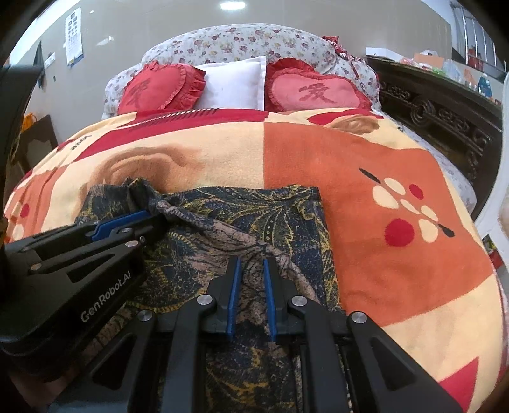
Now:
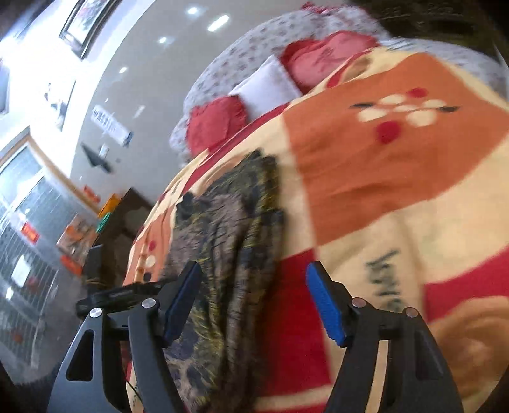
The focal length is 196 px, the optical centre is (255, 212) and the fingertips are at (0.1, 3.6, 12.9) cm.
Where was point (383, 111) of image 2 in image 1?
[395, 200]
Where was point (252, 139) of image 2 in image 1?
[206, 134]
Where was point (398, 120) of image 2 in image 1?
[412, 223]
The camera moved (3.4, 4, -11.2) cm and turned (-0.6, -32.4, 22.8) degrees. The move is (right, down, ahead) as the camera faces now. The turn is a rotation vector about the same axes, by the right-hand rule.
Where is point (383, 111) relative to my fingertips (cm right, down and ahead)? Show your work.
In image 1: (395, 200)
Lens distortion: large, but it has little effect on this depth
With the camera's turn undone = (395, 200) rotated by (0.6, 32.4, -22.8) degrees = (684, 34)
Parallax in x = 684 - 383 = 301 px
Pixels from centre = 684 - 255 = 429 px
Depth = (focal length * move right - pixels from centre * move ahead) / parallax = (196 * 3.4 - 429 * (-11.2)) / 301 = (666.4 - (-4804.8)) / 301 = 5471.2 / 301 = 18.2 cm
Right of the camera: about 16.2 cm
Down from the camera: about -12.7 cm
From the fingertips = (right, down, depth) - fingertips = (16.2, -12.7, 18.2) - (0.1, 3.6, 12.9) = (16.1, -16.3, 5.3) cm
Between the fingers? no
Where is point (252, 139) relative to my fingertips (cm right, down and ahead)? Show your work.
In image 1: (206, 134)
Lens distortion: too large to triangulate
Depth: about 31.0 cm
Right of the camera: about -0.5 cm
Down from the camera: about -12.2 cm
From the fingertips = (right, down, depth) - fingertips = (-0.5, -12.2, 31.0) - (0.1, 3.6, 12.9) = (-0.6, -15.8, 18.1) cm
Between the fingers? no
